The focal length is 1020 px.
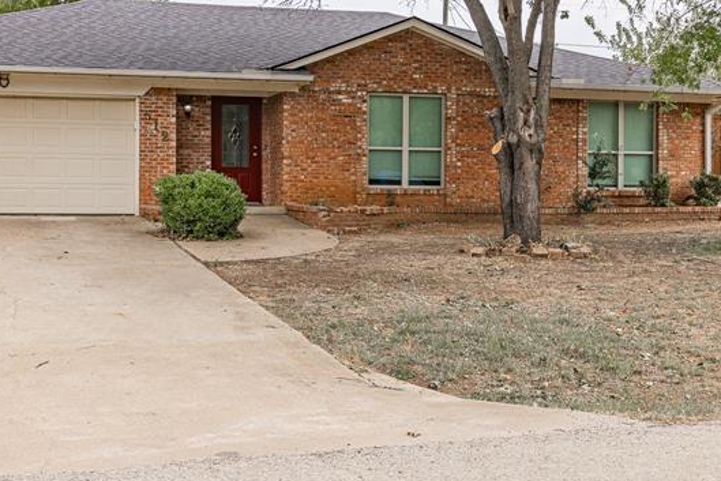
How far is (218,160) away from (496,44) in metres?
6.41

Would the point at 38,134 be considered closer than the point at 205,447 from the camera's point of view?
No

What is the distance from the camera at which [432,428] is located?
6127 mm

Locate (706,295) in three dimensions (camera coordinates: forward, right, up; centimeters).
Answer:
(1126, 376, -59)

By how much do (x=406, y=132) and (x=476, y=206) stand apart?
1.95m

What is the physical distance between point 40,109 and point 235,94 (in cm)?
349

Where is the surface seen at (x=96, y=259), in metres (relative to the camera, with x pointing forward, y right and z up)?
(12.97, -3.42, -0.25)

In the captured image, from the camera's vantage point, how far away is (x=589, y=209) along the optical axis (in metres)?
19.7

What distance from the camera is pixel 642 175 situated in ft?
68.4

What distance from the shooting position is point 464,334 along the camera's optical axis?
29.6 feet

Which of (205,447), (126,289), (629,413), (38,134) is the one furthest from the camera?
(38,134)

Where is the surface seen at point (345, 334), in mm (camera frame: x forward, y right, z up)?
(9066, -138, -837)

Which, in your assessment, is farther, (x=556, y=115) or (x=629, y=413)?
(x=556, y=115)

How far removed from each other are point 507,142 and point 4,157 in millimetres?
8535

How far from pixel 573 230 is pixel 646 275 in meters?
5.77

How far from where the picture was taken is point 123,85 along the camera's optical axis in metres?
17.4

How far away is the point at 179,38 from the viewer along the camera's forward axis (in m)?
19.5

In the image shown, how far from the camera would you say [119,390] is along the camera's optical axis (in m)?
7.02

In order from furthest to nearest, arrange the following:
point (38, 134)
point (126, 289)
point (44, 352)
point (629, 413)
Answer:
1. point (38, 134)
2. point (126, 289)
3. point (44, 352)
4. point (629, 413)

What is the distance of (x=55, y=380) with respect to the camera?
23.7 ft

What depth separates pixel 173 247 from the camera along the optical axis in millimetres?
14255

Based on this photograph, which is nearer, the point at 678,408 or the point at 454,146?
the point at 678,408

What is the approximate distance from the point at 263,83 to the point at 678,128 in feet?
29.0
